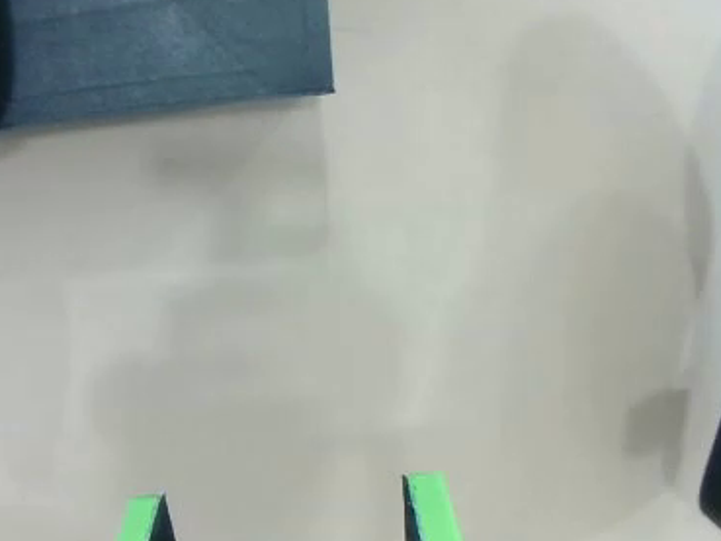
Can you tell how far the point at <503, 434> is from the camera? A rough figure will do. Approx. 36 cm
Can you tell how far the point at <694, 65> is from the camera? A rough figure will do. Approx. 38 cm
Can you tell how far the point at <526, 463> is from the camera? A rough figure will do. Approx. 37 cm
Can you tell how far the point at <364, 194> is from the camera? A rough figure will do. Approx. 34 cm
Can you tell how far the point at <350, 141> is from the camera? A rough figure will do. Approx. 34 cm
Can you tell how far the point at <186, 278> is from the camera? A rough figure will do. Approx. 33 cm
